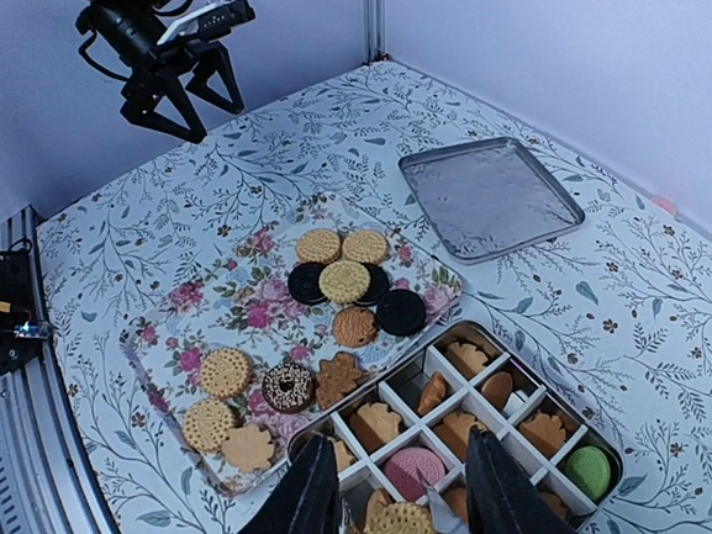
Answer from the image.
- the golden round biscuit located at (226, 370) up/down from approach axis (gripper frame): 16.1 centimeters down
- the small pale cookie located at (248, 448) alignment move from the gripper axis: 11.6 centimeters left; 18.4 centimeters down
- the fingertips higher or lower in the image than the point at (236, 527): higher
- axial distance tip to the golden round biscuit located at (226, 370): 19.1 centimeters
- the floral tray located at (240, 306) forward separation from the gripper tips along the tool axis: 26.5 centimeters
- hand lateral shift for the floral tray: 15.5 centimeters left
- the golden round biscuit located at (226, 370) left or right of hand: left
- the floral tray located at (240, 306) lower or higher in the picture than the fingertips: higher
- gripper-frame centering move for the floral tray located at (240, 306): 15.5 centimeters left; 14.3 centimeters down
